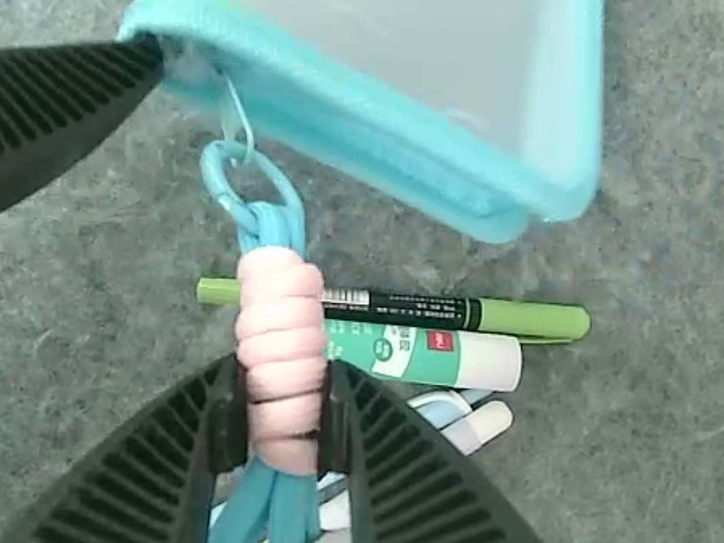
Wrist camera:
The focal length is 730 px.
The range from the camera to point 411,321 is 264 mm.
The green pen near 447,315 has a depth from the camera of 266 mm.
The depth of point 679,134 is 291 mm.
